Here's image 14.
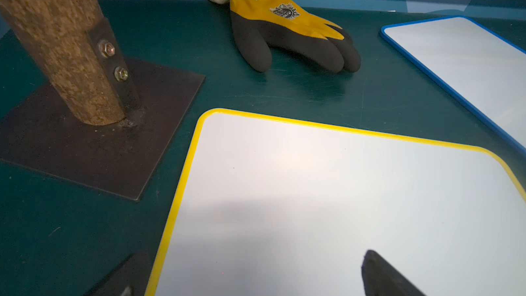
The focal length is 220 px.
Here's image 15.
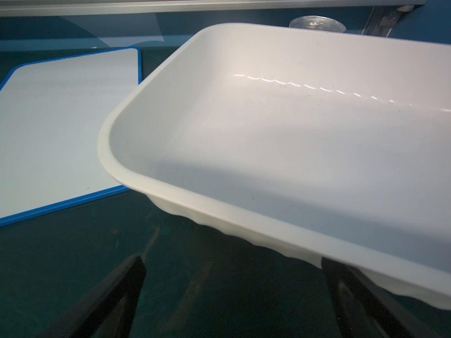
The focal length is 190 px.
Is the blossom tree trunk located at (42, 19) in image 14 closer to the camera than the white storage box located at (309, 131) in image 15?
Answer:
Yes.
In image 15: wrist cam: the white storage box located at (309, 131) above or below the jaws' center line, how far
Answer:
Up 0.017 m.
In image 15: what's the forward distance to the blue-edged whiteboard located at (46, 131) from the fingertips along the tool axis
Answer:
Roughly 0.161 m.
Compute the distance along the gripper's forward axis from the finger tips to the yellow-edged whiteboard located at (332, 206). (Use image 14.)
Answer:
Roughly 0.063 m.
